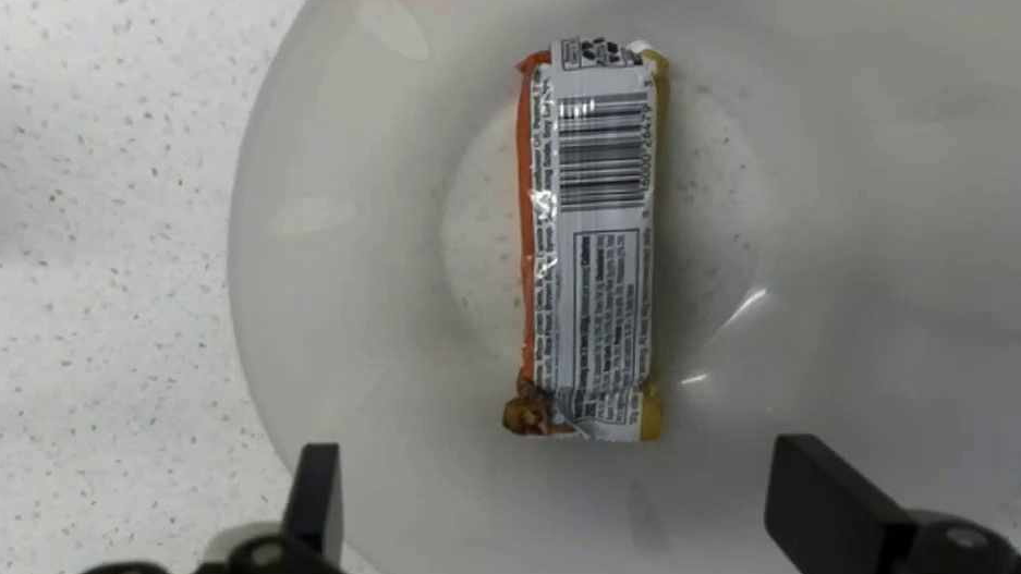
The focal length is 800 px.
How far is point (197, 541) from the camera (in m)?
0.318
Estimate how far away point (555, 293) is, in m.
0.234
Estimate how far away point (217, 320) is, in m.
0.285
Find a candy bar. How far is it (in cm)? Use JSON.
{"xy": [596, 239], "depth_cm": 22.7}
